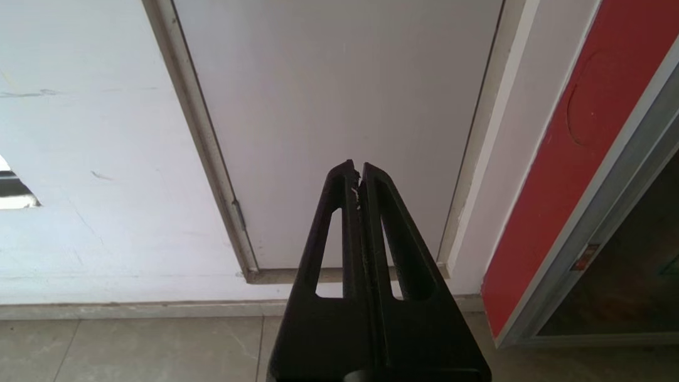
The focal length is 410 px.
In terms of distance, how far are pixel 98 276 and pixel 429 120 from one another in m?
0.990

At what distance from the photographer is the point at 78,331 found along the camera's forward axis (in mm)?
1250

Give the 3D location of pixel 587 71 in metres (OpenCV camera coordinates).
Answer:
(0.382, -0.184, 0.647)

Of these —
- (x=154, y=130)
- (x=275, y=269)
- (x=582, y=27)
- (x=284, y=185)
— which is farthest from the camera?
(x=275, y=269)

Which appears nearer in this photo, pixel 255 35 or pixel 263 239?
pixel 255 35

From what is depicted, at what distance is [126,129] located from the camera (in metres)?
0.752

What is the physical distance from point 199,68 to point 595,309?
962mm

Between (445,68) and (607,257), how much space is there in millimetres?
457

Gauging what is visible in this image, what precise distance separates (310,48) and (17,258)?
39.11 inches

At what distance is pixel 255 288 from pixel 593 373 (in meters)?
0.965

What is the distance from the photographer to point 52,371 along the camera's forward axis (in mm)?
1172

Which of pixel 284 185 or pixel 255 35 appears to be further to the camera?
pixel 284 185

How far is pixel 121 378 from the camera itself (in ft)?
3.791

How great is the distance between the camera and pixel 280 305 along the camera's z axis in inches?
48.06

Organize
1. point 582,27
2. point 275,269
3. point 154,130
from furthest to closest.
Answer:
point 275,269
point 154,130
point 582,27

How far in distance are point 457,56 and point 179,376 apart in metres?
1.111

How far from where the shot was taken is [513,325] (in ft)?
3.135

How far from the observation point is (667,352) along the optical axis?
3.827ft

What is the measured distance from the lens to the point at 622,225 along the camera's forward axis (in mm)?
695

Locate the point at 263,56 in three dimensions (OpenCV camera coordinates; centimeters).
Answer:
(-13.1, -22.9, 69.2)

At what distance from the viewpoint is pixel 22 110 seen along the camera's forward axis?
714 millimetres

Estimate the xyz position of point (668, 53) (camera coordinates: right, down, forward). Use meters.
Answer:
(0.385, -0.162, 0.495)
